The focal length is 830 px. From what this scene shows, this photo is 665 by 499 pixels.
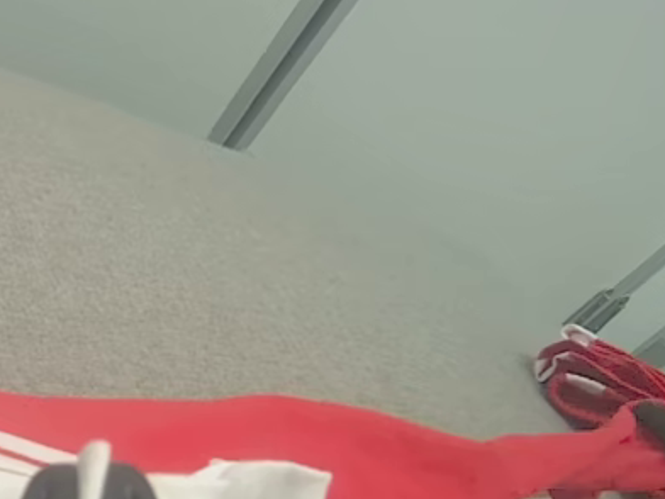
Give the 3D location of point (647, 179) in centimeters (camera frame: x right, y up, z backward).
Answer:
(43.5, 8.8, -137.7)

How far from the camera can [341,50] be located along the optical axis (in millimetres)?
937

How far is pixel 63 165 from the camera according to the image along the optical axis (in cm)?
36.7

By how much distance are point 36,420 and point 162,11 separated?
660 mm

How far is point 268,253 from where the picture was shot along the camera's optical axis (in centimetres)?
43.3

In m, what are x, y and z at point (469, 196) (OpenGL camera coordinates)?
(0.170, 0.062, -1.208)

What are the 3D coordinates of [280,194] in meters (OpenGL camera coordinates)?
(-0.032, 0.032, -0.531)

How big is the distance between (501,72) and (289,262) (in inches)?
27.08

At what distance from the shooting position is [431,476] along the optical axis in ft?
1.03

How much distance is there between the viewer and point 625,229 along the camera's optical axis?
57.35 inches

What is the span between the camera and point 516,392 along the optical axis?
0.51 m

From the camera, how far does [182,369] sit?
0.30m

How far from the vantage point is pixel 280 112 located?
0.95 m

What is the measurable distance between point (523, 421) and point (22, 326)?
307 millimetres

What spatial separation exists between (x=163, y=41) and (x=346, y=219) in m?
0.35

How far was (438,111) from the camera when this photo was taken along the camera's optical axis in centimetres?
106.2
